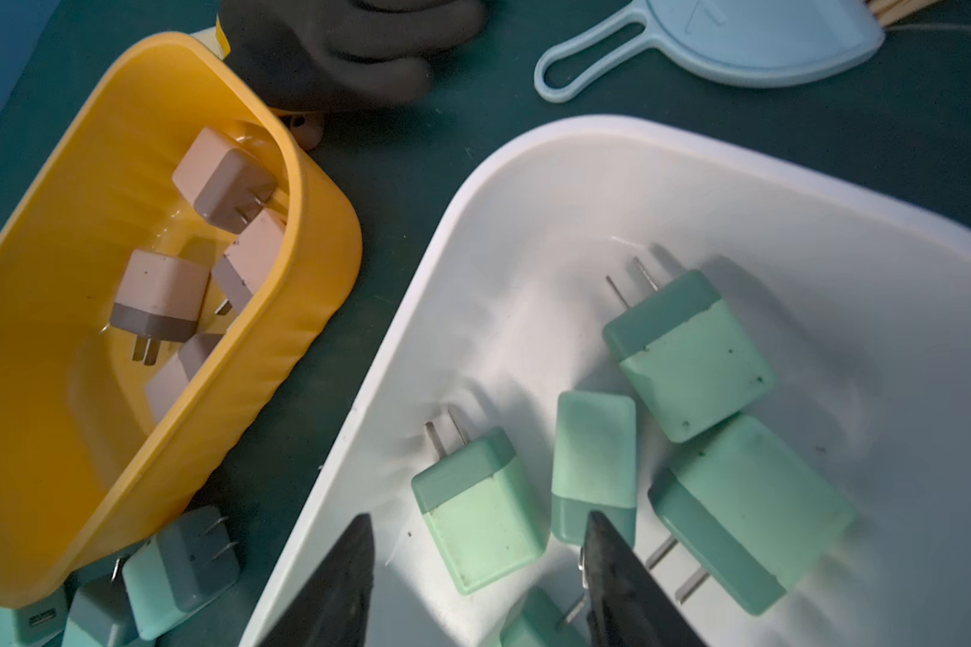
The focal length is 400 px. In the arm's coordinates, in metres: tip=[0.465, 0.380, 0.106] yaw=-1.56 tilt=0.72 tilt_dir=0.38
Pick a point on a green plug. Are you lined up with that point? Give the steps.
Green plug: pixel (542, 635)
Spot straight below the gripper: (533, 495)
Offset right in the picture ≈ 0.003 m
Offset up in the picture ≈ -0.043 m
Picture right, in the arm's axes = (cos(yaw), sin(yaw)) = (cos(-1.56), sin(-1.56)) = (0.011, -1.000)
Picture up, in the arm's axes = (-sin(yaw), cos(yaw)) = (1.000, 0.011)
Move = offset right × picture right + offset up × picture up = 0.003 × (0.011, -1.000) + (-0.043) × (1.000, 0.011) = (-0.043, -0.003) m
Goal = tip + move = (0.465, 0.380) + (-0.043, -0.003) = (0.422, 0.377) m
Distance to move = √((-0.043)² + (-0.003)²) = 0.043 m
Lined up (within 0.02 m)? 0.043 ≥ 0.02, so no
